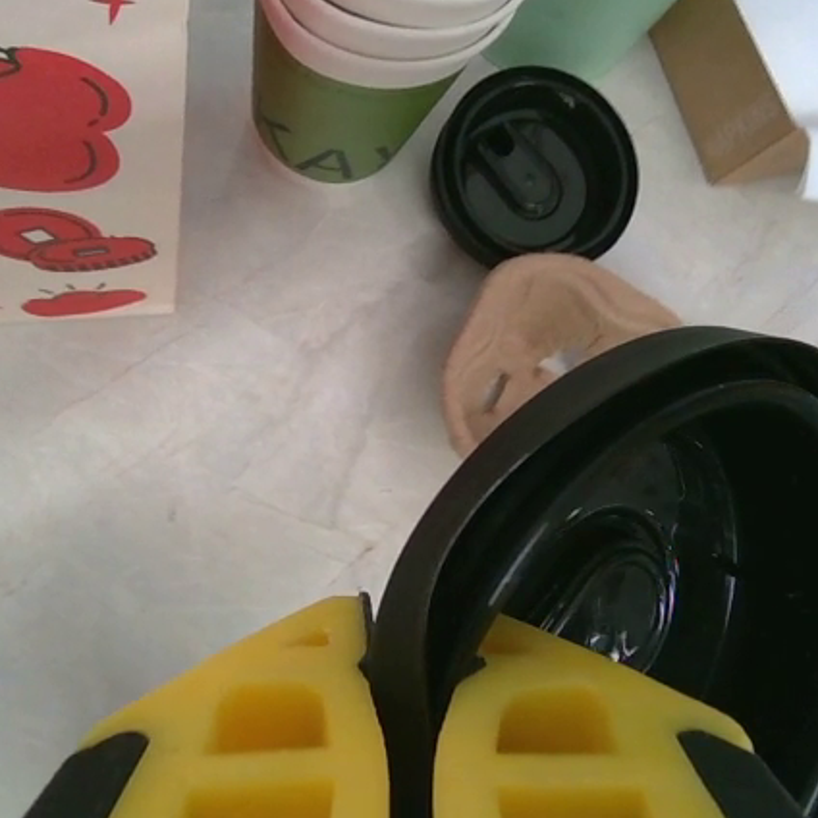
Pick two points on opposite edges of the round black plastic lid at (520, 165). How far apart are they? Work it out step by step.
Physical size ≈ 8.9 cm
Opposite edges: (433, 172), (633, 157)
Size in the image = √((633 - 433)² + (172 - 157)²) = 201 px
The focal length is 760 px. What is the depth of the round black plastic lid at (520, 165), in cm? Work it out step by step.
Depth = focal length × physical size / size in the image = 760 × 8.9 / 201 = 33.7 cm
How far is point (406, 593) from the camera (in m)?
0.07
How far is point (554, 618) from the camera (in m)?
0.11
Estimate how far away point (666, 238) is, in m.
0.38
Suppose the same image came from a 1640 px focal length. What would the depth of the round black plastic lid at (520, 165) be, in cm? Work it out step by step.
Depth = focal length × physical size / size in the image = 1640 × 8.9 / 201 = 72.6 cm
